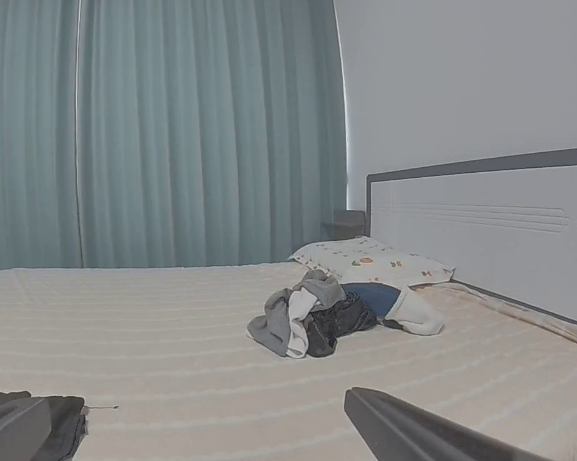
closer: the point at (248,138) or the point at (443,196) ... The point at (443,196).
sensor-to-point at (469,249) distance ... 1.14 meters.
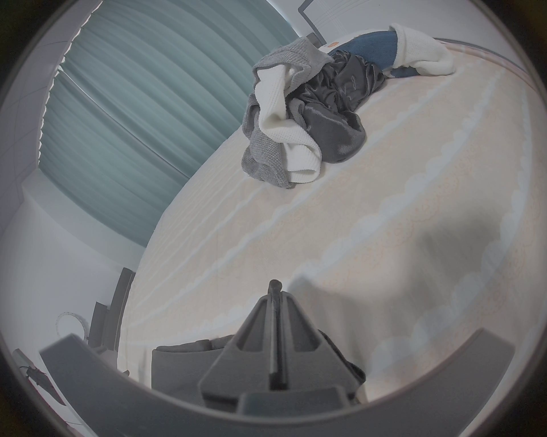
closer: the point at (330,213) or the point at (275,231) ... The point at (330,213).
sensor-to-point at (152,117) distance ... 0.94 meters.
